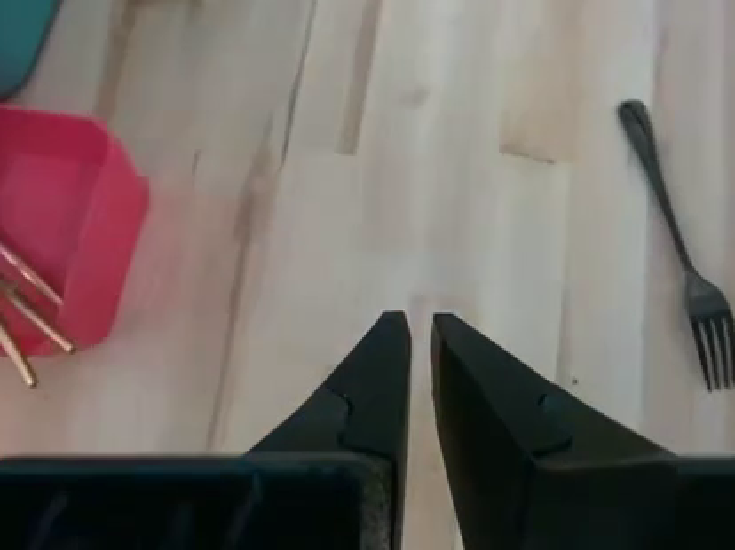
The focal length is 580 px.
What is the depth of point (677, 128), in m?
0.35
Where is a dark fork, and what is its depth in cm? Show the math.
Pixel: (707, 307)
Opposite edges: (638, 101), (732, 386)
Span in the image = √((732 − 638)² + (386 − 101)²) = 300 px
Real span ≈ 17.5 cm
Distance from the camera = focal length × real span / span in the image = 580 × 17.5 / 300 = 33.8 cm
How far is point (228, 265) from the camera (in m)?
0.34
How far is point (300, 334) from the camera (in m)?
0.33
